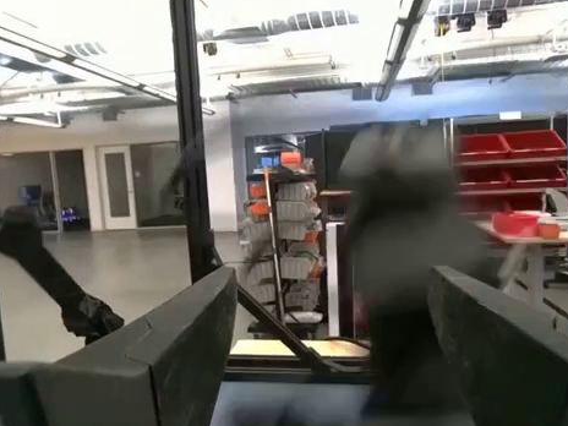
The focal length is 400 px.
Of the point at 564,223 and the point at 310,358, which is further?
the point at 564,223

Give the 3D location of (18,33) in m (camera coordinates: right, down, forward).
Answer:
(-2.290, -1.551, 3.441)

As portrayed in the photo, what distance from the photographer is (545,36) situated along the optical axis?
4.016 meters

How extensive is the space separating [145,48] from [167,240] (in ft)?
8.090

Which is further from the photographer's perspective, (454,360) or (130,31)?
(130,31)

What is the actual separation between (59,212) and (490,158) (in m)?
5.043

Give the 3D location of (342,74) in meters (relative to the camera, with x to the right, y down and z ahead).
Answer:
(0.701, -1.667, 4.724)

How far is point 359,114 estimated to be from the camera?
4.817 meters

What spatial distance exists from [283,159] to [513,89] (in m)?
3.147

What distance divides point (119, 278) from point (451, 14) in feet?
14.021

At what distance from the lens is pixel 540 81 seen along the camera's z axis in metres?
4.432

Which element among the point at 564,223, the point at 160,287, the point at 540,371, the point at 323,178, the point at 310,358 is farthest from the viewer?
the point at 323,178

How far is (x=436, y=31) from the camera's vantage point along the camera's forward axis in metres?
4.018

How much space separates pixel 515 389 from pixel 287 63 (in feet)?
16.169

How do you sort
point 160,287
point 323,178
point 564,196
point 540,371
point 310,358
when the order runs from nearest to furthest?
point 540,371 < point 310,358 < point 564,196 < point 160,287 < point 323,178

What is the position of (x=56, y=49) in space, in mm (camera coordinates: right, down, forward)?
(-2160, -1557, 3785)

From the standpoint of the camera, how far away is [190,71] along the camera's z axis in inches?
27.82

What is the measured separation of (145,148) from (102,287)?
189.8 centimetres

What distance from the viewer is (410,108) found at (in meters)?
4.680

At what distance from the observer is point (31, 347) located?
2.868m

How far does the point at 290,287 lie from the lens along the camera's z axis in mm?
2837

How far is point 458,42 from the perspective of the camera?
4.062 m

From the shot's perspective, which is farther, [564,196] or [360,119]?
[360,119]
